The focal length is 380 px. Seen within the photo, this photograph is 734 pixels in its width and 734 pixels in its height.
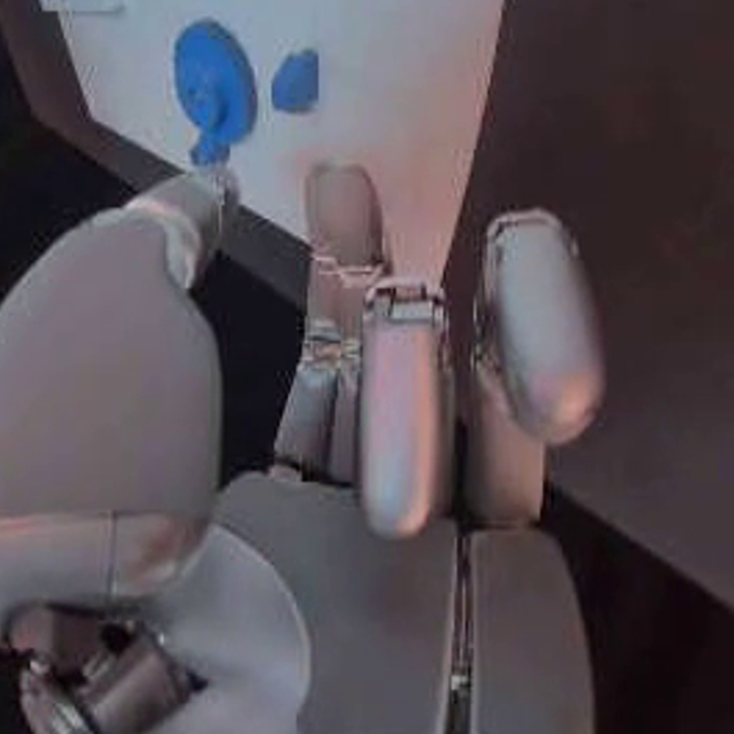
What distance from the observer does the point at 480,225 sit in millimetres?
169

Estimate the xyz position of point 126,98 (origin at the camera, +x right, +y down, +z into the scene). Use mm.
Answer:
(-204, -184, 241)

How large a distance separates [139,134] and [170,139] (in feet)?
0.177

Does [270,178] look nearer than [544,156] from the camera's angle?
No

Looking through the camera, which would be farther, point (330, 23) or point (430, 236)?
point (430, 236)

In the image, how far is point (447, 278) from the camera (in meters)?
0.200

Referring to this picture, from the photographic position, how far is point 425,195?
17.1 cm

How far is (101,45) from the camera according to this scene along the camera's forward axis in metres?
0.205

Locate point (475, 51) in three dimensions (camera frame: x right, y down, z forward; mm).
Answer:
(45, -87, 116)

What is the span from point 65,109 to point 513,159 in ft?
1.736

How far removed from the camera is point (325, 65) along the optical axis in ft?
0.480

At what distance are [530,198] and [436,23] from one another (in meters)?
0.069

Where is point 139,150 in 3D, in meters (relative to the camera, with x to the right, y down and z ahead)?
(-0.215, -0.164, 0.289)

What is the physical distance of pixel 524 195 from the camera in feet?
0.489

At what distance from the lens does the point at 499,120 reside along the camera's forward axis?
133 mm

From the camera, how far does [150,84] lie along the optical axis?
8.36 inches

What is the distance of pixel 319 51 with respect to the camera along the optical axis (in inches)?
5.59

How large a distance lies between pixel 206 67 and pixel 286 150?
0.059m

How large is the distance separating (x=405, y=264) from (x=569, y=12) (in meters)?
0.130
